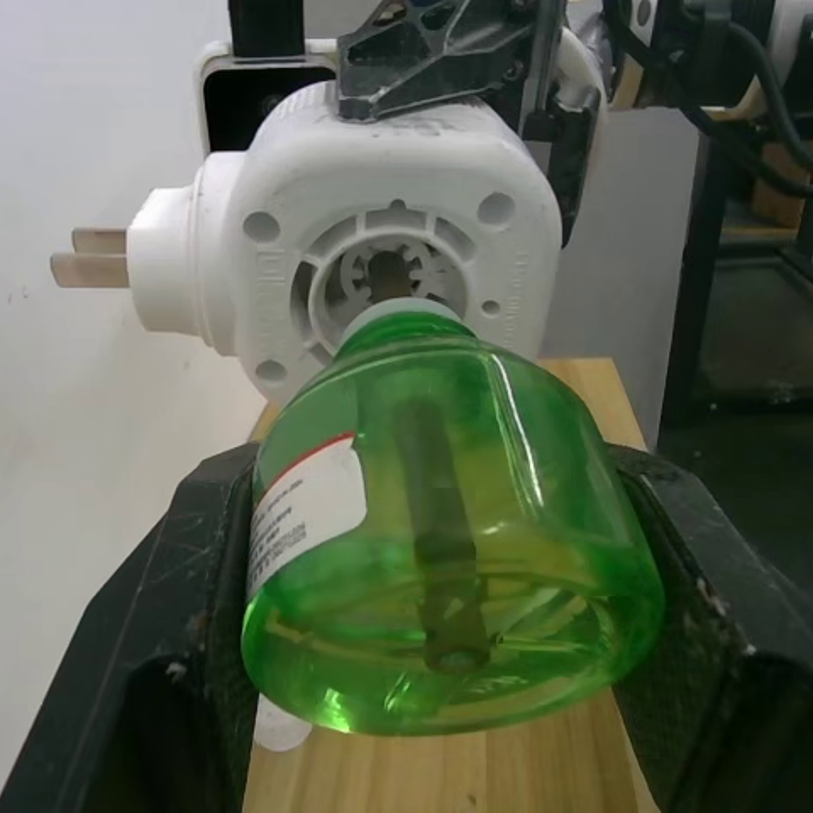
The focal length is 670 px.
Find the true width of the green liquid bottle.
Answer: Approx. 3.9 cm
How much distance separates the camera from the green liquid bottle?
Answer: Approx. 5.9 cm
